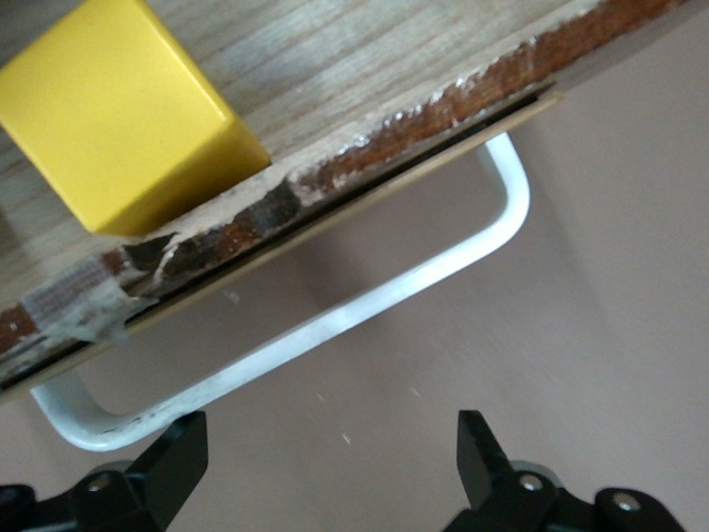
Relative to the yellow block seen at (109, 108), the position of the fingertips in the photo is lower.
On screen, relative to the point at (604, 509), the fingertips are higher.
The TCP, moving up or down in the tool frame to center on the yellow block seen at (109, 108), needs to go 0.110 metres up.
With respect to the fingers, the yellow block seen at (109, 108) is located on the left.
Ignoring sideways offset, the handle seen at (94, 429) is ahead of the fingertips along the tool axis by 0.007 metres.
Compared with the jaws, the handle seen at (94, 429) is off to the left.
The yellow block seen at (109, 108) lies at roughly 0.116 metres from the camera.
